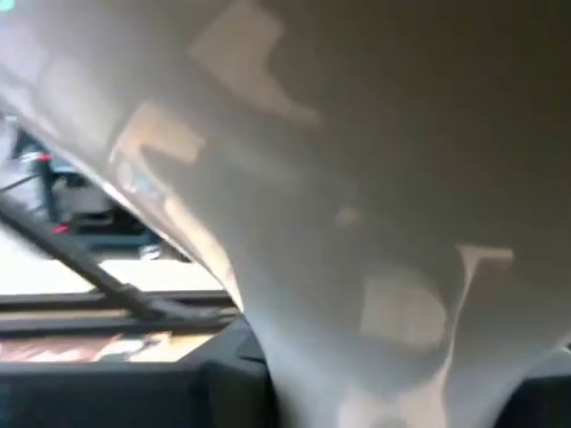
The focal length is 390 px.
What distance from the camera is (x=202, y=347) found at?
0.213 ft

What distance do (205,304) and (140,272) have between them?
14.9 centimetres

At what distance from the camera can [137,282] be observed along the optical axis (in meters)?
0.556

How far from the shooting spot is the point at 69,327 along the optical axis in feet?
1.476

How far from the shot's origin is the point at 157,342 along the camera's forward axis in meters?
0.441

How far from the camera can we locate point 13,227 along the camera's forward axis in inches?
16.00

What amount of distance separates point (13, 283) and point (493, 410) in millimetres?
619

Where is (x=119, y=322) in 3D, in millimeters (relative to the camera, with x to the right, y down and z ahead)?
(-187, 124, 456)

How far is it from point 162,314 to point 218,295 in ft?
0.252

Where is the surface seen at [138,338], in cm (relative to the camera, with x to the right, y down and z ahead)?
(-16.2, 13.9, 44.5)

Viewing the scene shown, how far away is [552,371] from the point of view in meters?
0.050

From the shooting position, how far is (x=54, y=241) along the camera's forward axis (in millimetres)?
419

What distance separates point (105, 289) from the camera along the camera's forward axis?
0.436 metres

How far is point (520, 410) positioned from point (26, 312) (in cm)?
54.4

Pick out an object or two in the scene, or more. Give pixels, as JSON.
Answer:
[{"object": "bulb", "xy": [416, 180]}]
